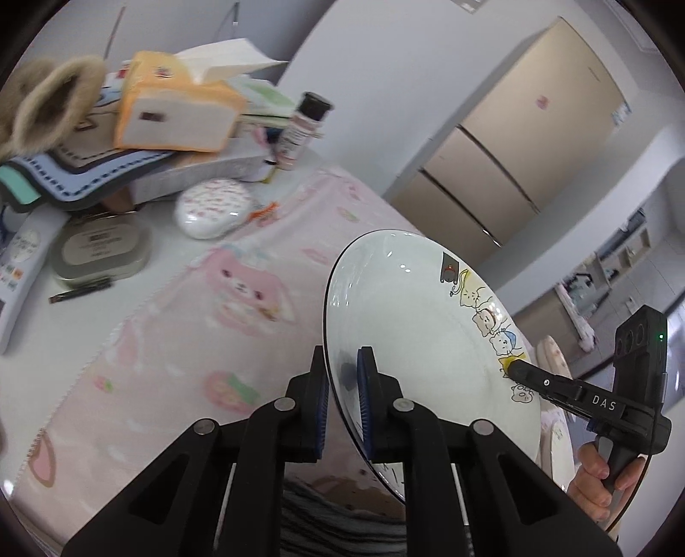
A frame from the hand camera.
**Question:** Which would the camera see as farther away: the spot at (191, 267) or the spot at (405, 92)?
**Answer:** The spot at (405, 92)

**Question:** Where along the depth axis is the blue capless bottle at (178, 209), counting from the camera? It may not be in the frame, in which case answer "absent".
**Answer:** absent

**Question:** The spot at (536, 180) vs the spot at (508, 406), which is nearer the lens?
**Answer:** The spot at (508, 406)

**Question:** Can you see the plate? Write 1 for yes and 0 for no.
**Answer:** 1

